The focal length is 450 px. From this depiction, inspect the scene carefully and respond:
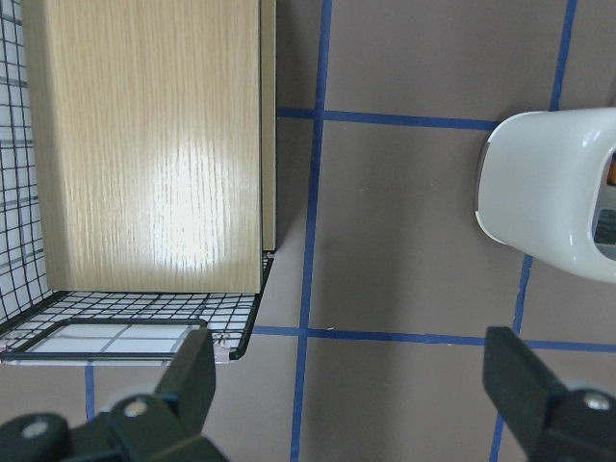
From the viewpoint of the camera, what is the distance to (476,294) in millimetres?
493

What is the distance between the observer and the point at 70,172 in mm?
367

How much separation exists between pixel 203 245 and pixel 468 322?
11.95 inches

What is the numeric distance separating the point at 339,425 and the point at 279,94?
1.224 feet

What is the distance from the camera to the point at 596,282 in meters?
0.49

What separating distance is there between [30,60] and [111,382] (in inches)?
13.31

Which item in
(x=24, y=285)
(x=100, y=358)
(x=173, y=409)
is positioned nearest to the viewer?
(x=173, y=409)

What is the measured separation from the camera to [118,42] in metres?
0.35

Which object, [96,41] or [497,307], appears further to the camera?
[497,307]

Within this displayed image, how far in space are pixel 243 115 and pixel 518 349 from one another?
0.31 meters

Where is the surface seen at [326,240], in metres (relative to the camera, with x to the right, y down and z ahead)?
(0.016, 0.011, 0.481)

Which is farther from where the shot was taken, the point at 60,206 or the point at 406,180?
the point at 406,180

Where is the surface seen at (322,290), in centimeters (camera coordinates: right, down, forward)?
(1.2, 6.6, 48.9)

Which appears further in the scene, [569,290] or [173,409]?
[569,290]

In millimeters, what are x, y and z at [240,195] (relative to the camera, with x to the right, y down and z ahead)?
(-63, -30, 390)

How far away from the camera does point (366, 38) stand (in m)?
0.46

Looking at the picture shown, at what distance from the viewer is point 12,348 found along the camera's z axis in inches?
12.05

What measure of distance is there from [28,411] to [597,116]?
628mm

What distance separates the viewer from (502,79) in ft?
1.52

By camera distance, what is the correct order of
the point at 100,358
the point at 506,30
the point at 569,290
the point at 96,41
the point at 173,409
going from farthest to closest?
1. the point at 569,290
2. the point at 506,30
3. the point at 96,41
4. the point at 100,358
5. the point at 173,409

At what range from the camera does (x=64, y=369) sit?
0.49m

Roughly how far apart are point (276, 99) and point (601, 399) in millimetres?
408

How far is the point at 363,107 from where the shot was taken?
0.47 meters
